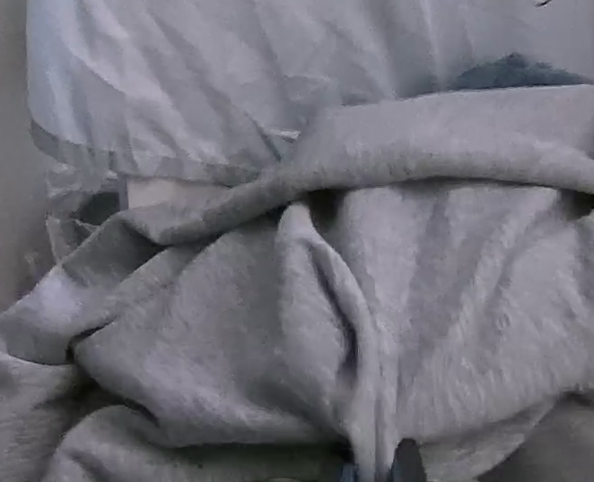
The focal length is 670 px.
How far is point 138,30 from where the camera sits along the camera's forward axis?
23.8 centimetres

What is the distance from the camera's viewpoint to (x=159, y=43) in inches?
9.59

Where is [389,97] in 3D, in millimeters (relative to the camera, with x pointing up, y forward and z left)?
(66, 300, -41)

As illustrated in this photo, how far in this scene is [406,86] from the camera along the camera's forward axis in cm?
30.2

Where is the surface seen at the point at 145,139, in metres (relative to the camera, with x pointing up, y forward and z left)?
(0.040, 0.256, 0.059)

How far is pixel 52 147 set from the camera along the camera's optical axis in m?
0.244

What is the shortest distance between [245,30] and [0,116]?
0.138 metres

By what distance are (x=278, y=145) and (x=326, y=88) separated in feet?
0.105

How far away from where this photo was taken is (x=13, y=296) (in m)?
0.359

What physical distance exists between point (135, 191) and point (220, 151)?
3.8 centimetres

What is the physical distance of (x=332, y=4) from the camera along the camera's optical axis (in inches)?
10.57

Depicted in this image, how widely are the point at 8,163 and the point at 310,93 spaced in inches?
6.30

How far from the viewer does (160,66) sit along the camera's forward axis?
0.247 metres

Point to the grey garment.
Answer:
[421, 291]

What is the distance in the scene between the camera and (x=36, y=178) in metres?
0.333
